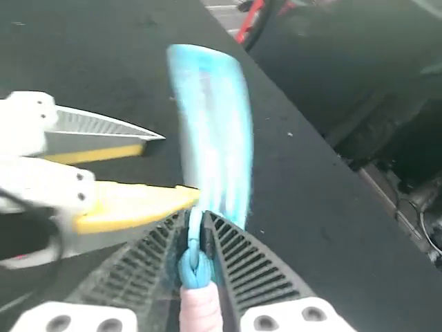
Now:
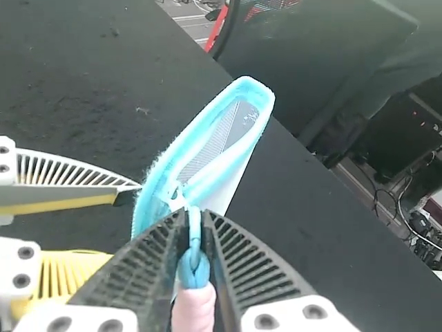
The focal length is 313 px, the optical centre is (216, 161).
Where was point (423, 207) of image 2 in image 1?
out of view
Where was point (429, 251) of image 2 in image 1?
out of view
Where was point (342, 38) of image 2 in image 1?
[381, 40]
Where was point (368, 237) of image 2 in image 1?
[389, 246]
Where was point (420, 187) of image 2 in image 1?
out of view
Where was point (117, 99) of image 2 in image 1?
[151, 86]
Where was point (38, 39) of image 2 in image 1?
[80, 22]
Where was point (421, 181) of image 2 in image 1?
out of view
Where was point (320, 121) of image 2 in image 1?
[349, 123]
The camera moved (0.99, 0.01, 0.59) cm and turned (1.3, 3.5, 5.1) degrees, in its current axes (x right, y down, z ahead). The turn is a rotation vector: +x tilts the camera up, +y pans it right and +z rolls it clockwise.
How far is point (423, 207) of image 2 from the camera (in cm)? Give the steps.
Match in image 1: out of view, so can't triangulate
Estimated depth ~ 160.1 cm
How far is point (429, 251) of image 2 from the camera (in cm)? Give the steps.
Match in image 1: out of view, so can't triangulate
Estimated depth ~ 144.5 cm
